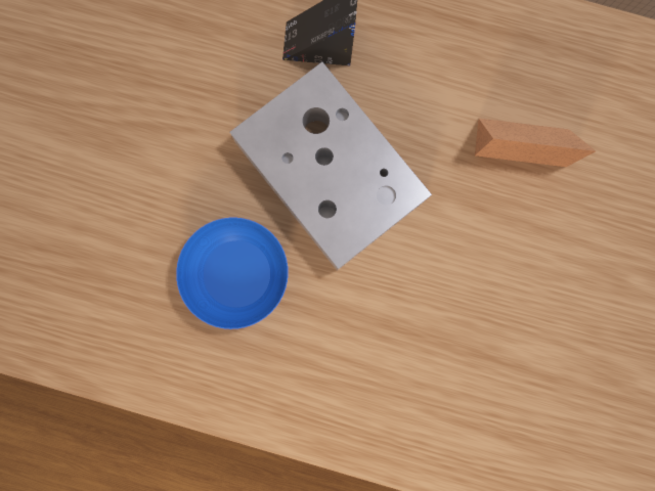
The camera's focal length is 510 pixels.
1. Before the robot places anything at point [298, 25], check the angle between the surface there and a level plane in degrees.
50
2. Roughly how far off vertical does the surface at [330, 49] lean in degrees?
0
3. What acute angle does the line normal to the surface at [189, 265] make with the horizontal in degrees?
38
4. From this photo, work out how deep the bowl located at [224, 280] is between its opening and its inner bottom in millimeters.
33
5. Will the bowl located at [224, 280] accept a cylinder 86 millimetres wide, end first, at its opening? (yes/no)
yes
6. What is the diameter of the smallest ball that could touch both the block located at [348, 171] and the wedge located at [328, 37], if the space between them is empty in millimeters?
20
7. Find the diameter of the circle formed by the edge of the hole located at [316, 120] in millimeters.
34
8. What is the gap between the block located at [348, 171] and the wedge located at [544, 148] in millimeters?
92
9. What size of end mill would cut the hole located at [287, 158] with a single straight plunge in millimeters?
14
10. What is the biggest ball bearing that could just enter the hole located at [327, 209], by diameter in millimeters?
23
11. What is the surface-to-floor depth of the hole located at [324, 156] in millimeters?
38
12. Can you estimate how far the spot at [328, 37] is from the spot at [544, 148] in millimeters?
294
